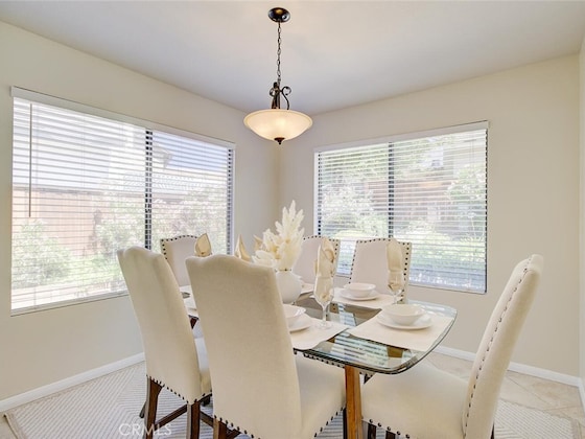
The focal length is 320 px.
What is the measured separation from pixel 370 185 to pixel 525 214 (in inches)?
59.3

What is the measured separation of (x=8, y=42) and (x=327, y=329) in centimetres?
281

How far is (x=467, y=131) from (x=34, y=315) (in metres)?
3.79

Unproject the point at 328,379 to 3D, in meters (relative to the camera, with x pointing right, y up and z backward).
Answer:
(0.17, -0.73, -1.45)

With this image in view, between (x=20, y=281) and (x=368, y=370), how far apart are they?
8.13 ft

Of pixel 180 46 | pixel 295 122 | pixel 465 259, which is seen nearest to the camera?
pixel 295 122

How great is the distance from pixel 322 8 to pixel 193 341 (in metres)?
2.02

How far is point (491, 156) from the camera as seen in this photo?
2.75 meters

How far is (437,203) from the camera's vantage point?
3066 mm

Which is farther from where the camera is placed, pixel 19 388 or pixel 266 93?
pixel 266 93

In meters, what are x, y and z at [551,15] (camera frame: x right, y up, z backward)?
(1.64, 1.29, -1.93)

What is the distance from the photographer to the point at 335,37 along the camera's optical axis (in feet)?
7.37

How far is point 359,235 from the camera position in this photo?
11.9 ft

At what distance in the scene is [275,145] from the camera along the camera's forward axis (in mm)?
4346

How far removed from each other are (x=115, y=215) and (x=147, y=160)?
596 millimetres

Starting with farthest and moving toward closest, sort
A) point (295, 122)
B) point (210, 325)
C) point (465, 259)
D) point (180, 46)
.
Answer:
1. point (465, 259)
2. point (180, 46)
3. point (295, 122)
4. point (210, 325)

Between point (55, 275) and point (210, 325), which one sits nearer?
point (210, 325)

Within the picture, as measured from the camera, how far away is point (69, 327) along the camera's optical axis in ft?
8.33

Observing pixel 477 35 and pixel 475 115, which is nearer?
pixel 477 35

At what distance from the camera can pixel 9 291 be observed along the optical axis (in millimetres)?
2281

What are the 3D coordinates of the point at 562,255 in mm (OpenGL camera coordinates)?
(2152, -286, -2428)

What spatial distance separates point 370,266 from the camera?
2.55m

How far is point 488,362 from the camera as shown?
1.07 meters
